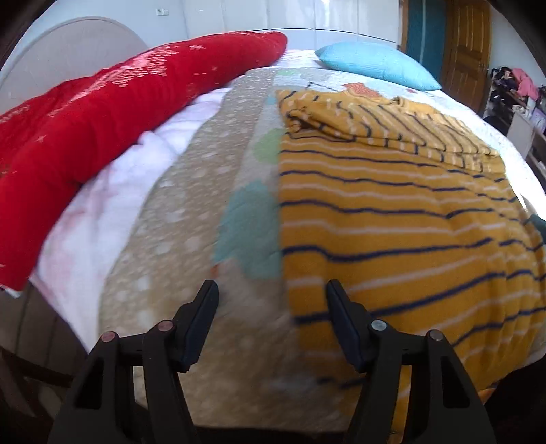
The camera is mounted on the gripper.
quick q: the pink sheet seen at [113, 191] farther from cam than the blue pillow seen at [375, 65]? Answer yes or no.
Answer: no
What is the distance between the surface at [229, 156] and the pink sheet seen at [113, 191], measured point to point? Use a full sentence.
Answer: Going straight from the surface at [229, 156] to the pink sheet seen at [113, 191] covers 0.172m.
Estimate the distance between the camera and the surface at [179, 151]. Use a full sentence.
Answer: The camera sees the surface at [179, 151] at a depth of 0.264m.
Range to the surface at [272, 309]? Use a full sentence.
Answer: The z-distance from the camera to the surface at [272, 309] is 0.122m.
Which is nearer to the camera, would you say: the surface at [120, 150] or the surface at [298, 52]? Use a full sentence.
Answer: The nearer to the camera, of the surface at [120, 150] and the surface at [298, 52], is the surface at [120, 150].
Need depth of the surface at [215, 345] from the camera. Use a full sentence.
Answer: The camera depth at the surface at [215, 345] is 0.113m.
